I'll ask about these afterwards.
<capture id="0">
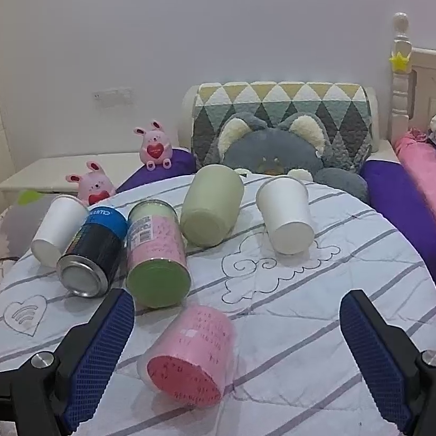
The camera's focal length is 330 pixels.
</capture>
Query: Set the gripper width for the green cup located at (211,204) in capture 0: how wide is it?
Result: Close to 0.074 meters.
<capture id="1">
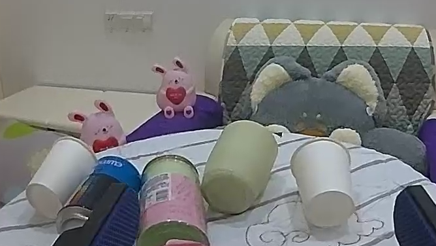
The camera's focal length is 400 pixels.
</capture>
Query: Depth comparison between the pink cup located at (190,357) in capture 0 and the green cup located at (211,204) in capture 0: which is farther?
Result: The green cup.
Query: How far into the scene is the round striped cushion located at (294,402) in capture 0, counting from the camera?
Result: Around 0.217 meters.
